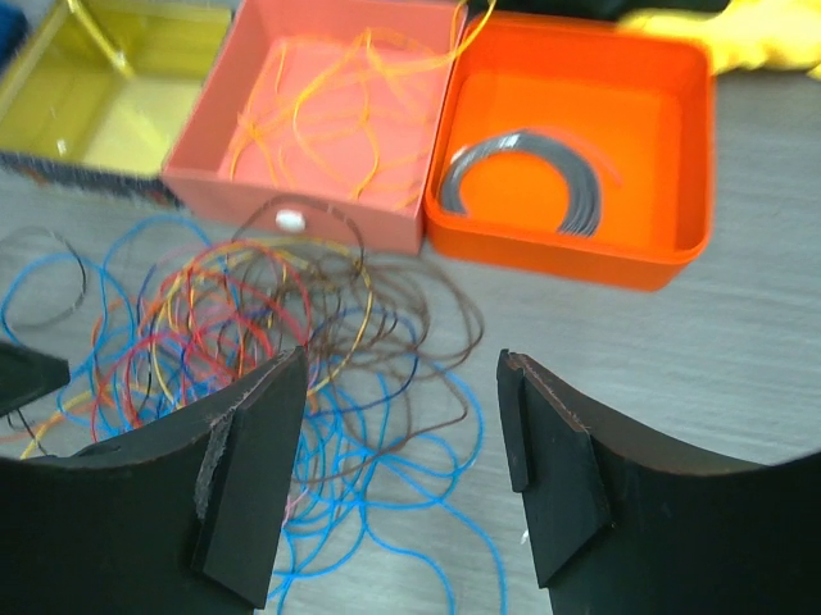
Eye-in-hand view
> Would a small pan to the left move the bright orange tray @ (625, 99) closer to the edge of the picture?
A) yes B) no
A) yes
> From the camera's view, which side of the grey coil @ (583, 217), right or left, is farther from the gripper?
A) right B) left
A) right
